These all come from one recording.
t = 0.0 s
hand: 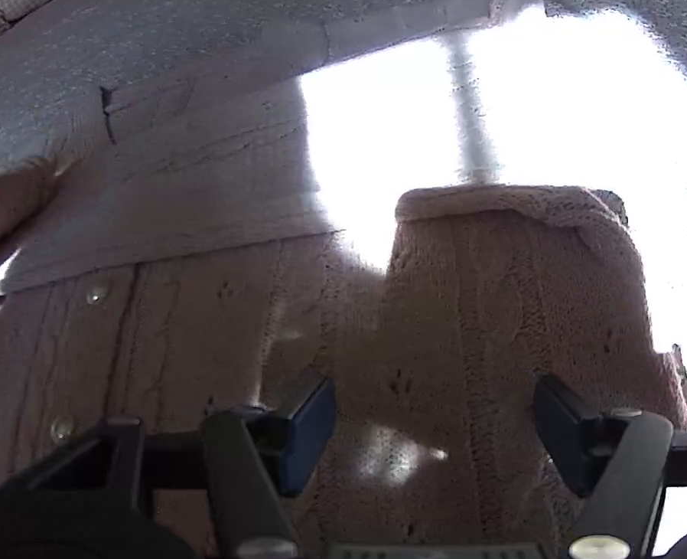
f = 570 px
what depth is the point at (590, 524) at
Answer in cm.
6.0
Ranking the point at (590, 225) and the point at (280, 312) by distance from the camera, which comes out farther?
point at (280, 312)
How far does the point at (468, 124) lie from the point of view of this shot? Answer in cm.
24.1
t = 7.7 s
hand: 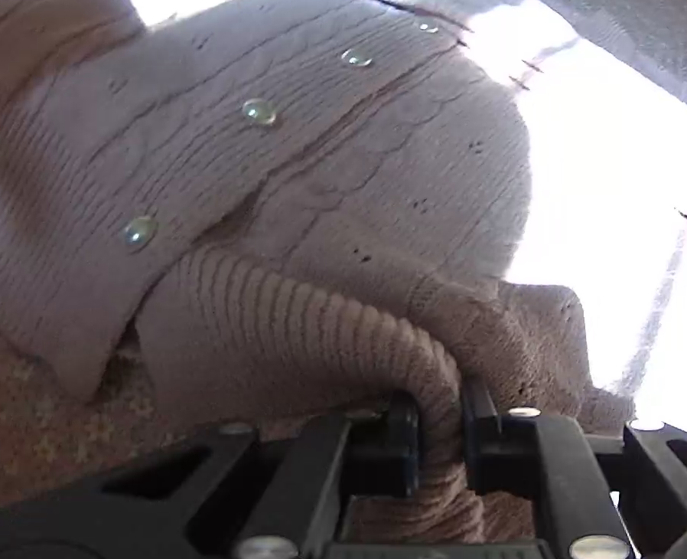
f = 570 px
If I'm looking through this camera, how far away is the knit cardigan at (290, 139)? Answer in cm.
21.0
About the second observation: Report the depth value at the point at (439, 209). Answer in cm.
21.5
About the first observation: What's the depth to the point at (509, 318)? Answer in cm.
16.5
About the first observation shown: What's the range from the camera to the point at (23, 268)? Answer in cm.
28.9
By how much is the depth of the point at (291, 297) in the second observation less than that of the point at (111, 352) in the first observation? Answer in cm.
10.1
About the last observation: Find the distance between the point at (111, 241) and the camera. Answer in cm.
15.1
